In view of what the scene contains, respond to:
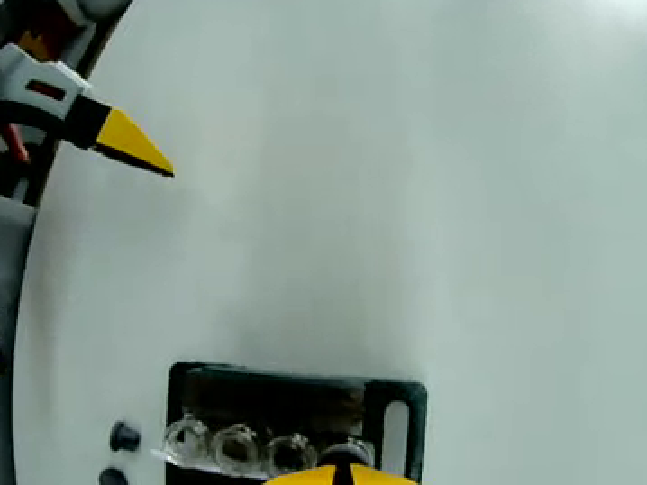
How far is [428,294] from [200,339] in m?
0.127

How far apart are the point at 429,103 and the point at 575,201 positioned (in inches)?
4.44

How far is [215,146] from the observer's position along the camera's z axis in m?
0.244

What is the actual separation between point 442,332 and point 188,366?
0.454ft

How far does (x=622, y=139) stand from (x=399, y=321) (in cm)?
21.7

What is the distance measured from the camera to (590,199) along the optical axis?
20.0 centimetres

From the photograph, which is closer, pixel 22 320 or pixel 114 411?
pixel 114 411

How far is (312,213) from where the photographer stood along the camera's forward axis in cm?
21.8

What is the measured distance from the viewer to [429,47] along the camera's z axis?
25.3 cm

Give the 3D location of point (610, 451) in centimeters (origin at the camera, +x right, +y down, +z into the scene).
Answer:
(16.4, 11.4, 14.8)

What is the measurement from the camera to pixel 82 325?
8.53 inches

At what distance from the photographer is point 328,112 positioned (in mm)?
241

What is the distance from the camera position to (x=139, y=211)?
0.237 meters

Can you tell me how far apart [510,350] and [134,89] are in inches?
13.30

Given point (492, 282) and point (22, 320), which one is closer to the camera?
point (492, 282)

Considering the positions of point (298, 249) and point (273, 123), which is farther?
point (273, 123)

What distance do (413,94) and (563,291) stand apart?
0.510ft

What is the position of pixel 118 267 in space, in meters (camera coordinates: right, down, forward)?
(-0.135, 0.013, 0.226)

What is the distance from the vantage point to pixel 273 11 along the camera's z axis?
11.38 inches

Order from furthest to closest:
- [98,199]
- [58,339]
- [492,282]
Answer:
1. [98,199]
2. [58,339]
3. [492,282]

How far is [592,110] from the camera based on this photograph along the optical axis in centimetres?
22.2

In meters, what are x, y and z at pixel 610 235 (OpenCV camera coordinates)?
(0.177, -0.010, 0.191)

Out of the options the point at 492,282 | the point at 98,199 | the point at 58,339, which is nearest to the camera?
the point at 492,282
